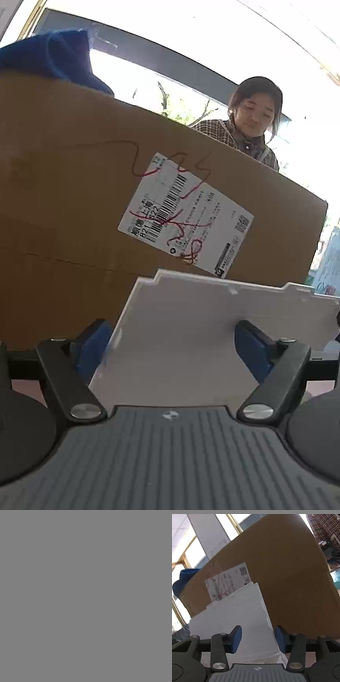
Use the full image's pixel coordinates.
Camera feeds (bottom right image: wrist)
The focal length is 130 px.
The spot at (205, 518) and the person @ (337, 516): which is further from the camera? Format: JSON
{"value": "spot at (205, 518)"}
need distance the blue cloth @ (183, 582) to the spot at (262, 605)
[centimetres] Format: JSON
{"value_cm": 32.0}
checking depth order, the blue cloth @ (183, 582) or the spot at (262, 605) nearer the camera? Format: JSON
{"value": "spot at (262, 605)"}
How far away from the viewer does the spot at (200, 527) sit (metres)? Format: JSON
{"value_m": 1.729}
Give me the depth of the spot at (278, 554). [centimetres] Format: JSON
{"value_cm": 23.1}
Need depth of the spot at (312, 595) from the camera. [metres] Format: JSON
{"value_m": 0.231}
